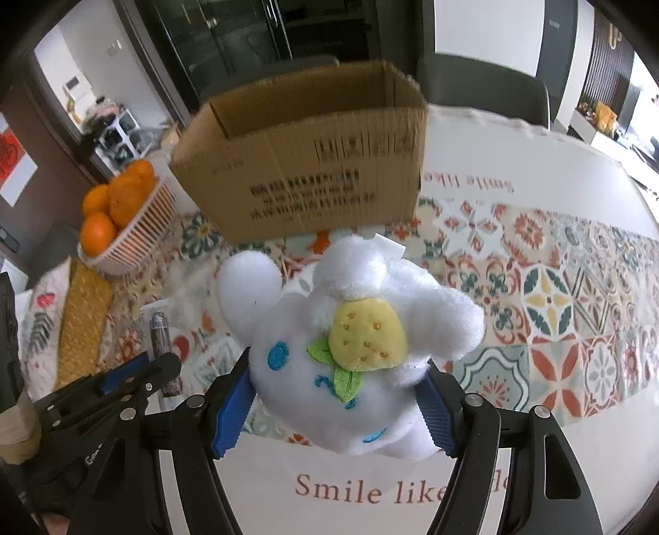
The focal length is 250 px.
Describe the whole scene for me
A black gripper with blue pads is closed around a white plush toy on a table with a patterned tile-print cover. Behind it are an open cardboard box and a basket of oranges. Dark chairs and a glass-fronted cabinet are visible in the background.
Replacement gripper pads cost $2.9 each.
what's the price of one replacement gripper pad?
One replacement gripper pad costs $2.9.
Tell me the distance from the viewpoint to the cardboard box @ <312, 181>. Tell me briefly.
8.6 in.
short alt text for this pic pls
Gripper around a plush toy on a table
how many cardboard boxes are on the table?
There is one cardboard box on the table.
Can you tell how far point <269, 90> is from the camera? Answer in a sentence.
I'd say 9.4 in.
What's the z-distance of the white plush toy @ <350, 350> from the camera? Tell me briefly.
Approximately 3.2 in.
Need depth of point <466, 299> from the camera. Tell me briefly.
Approximately 3.0 in.
